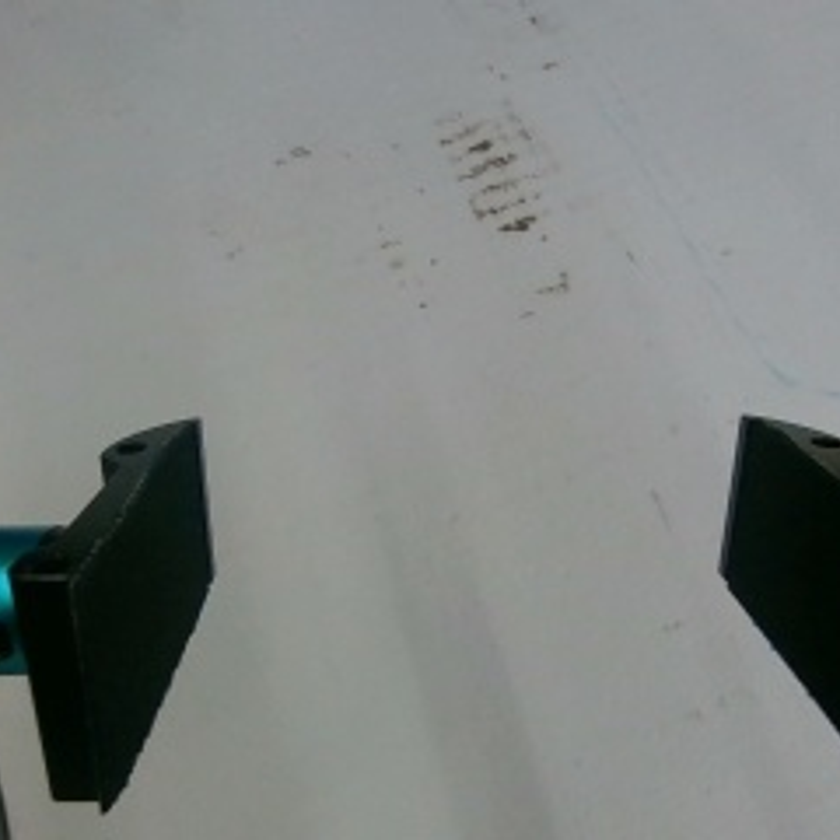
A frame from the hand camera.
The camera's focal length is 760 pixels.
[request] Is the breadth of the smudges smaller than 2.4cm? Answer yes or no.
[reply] No.
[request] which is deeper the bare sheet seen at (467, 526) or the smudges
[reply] The smudges are further.
